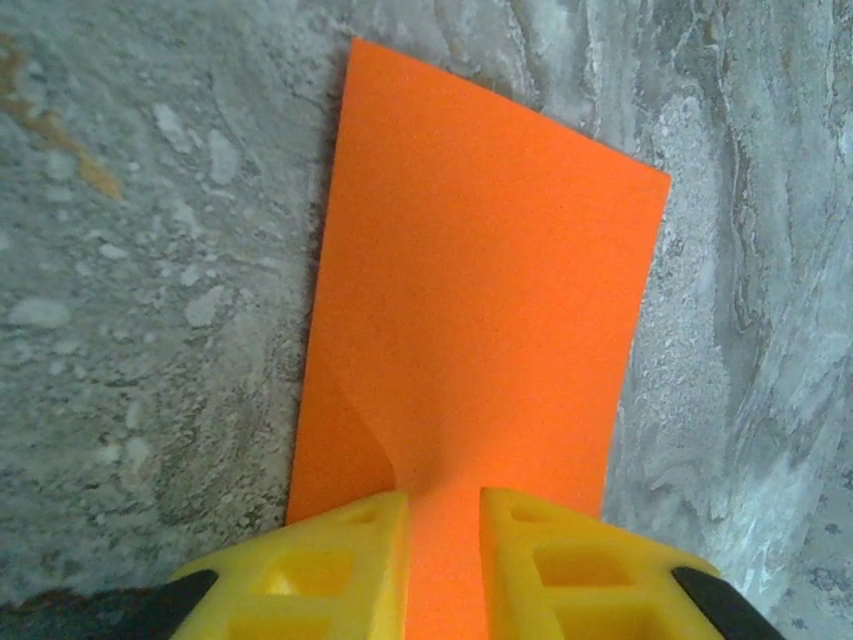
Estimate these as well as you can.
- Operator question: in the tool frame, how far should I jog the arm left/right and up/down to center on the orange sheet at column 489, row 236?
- right: 0.3 in, up: 1.8 in
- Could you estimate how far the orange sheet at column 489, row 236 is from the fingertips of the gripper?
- 2.0 in
